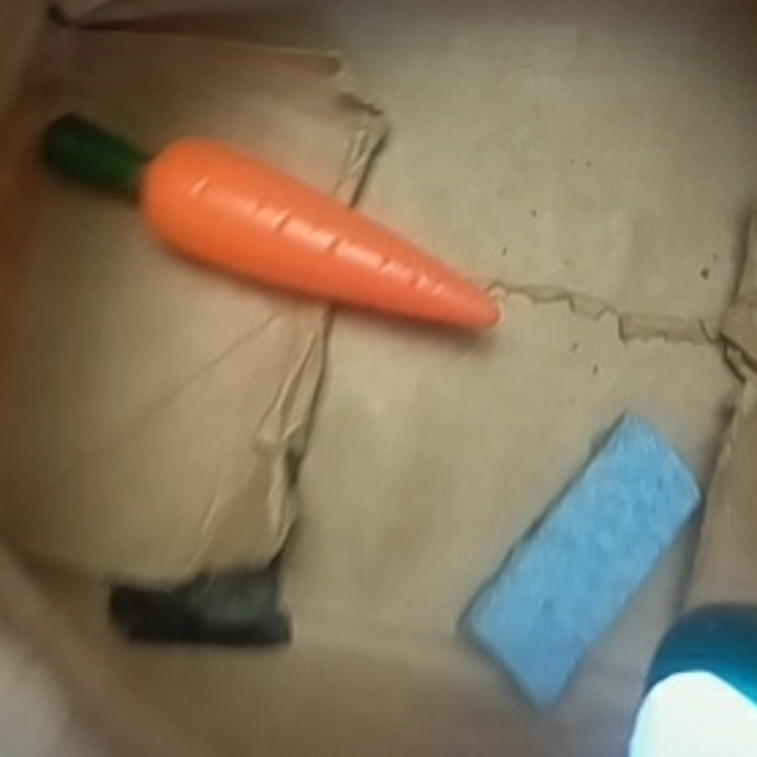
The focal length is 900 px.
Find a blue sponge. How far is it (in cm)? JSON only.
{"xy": [567, 581], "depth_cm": 20.7}
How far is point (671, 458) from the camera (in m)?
0.205
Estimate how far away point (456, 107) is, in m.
0.236
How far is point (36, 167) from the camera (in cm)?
25.3
